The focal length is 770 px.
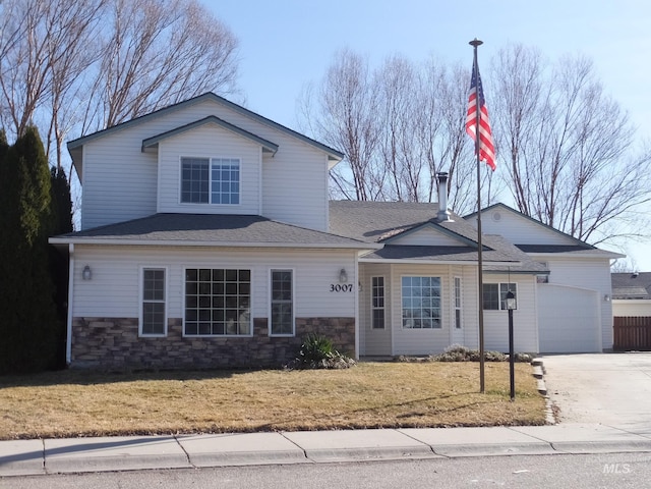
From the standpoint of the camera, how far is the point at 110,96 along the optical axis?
31.9 meters

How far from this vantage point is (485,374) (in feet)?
56.5

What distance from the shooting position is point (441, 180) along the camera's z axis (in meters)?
24.9

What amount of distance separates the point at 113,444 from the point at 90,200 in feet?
36.1

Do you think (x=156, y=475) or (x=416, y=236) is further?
(x=416, y=236)

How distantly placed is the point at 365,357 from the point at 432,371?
12.7 feet

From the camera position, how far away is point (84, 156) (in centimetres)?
2020

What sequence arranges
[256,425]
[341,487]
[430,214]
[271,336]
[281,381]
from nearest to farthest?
[341,487]
[256,425]
[281,381]
[271,336]
[430,214]

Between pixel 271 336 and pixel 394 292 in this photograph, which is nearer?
pixel 271 336

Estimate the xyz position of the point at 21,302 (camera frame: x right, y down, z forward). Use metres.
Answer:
(-6.56, 1.24, 16.72)

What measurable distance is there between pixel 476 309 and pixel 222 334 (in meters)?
8.08

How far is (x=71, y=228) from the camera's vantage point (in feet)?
65.6

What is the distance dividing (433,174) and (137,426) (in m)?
30.9

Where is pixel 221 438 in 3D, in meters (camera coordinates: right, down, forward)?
(-1.46, 2.71, 10.84)

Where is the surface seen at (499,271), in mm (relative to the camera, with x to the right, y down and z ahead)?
(5200, 803, 23078)

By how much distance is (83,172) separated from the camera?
792 inches

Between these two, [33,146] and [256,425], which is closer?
[256,425]

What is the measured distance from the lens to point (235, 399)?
1344 cm

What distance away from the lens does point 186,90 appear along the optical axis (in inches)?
1312

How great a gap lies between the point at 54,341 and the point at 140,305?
6.56 feet

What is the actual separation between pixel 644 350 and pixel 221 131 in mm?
17782

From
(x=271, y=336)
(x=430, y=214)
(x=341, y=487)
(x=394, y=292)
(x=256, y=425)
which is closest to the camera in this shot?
(x=341, y=487)

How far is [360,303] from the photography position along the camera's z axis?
859 inches
